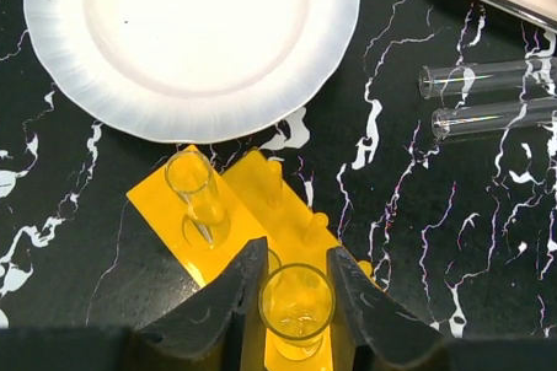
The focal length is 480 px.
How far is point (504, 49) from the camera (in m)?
0.347
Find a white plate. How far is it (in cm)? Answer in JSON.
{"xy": [189, 17], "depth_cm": 32.4}
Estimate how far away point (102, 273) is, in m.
0.296
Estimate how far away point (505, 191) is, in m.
0.323
